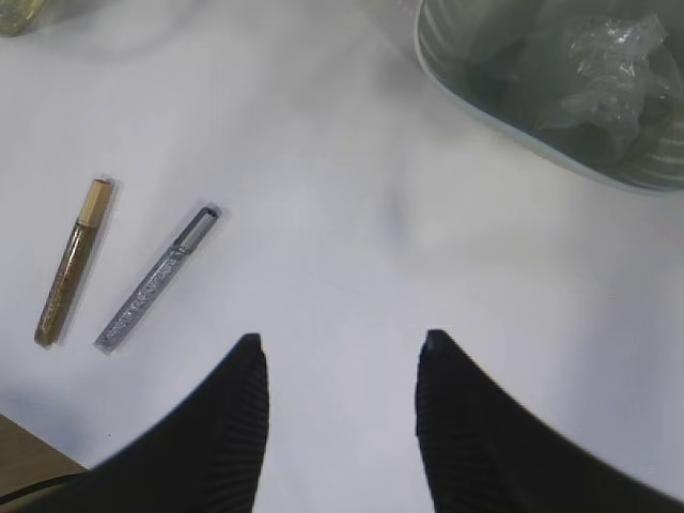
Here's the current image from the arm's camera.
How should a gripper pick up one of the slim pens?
Grip gently across its middle
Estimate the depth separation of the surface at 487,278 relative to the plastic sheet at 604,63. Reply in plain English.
The difference in camera distance, the surface at 487,278 minus the plastic sheet at 604,63, is 5 centimeters.
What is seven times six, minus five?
Thirty-seven
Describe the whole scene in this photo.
A white surface holds two slim pens or markers on the left, one brown and gold, the other silvery grey. At the top right is a greyish-green container, partly out of view, and two black gripper fingers reach in from the bottom. A bit of something yellowish shows in the top left corner, and a brown area with a dark cable is at the bottom left.
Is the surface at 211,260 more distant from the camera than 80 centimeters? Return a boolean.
false
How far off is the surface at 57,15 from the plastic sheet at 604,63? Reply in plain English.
From the plastic sheet at 604,63 to the surface at 57,15 it is 36 centimeters.
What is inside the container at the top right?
Crumpled clear plastic
